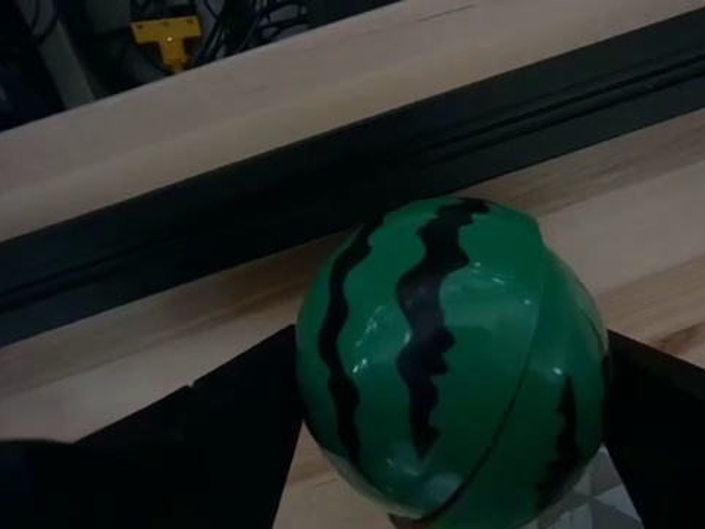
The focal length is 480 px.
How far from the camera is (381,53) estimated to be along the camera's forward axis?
4.04 inches

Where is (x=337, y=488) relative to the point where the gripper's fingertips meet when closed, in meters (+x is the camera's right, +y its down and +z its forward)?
(-0.026, 0.044, 0.028)

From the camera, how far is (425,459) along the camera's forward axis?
75 mm

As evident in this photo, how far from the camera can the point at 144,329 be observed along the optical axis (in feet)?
0.405

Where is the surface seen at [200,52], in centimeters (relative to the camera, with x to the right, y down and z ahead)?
(-26.1, -36.9, 85.5)

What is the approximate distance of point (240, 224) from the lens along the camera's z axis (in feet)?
0.314

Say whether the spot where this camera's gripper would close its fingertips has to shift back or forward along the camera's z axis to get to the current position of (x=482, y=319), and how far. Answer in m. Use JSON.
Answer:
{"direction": "back", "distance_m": 0.034}

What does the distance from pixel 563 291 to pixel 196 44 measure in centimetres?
91.9

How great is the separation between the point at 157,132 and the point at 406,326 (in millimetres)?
72

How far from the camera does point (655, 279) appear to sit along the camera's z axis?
0.121 m

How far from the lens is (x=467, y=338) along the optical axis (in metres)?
0.073

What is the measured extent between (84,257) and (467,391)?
0.253ft

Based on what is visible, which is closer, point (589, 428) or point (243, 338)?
point (589, 428)

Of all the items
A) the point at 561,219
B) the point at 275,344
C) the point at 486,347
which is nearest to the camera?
the point at 486,347

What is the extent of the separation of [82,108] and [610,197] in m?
0.127

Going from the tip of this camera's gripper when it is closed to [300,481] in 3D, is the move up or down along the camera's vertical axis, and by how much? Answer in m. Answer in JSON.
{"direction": "down", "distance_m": 0.041}

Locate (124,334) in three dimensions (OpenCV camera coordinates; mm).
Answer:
(-56, 17, 124)

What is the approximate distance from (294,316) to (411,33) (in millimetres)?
72

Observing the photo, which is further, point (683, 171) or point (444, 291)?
point (683, 171)

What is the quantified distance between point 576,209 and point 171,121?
9.8cm

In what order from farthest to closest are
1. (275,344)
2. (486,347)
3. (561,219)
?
1. (561,219)
2. (275,344)
3. (486,347)

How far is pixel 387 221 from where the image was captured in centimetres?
8.8

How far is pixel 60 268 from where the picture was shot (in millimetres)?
98

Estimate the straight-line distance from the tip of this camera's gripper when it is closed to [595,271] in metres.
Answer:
0.049

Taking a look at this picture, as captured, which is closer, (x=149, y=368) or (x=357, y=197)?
(x=357, y=197)

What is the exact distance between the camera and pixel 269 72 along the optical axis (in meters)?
0.106

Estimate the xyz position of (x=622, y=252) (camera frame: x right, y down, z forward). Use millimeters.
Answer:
(71, -3, 119)
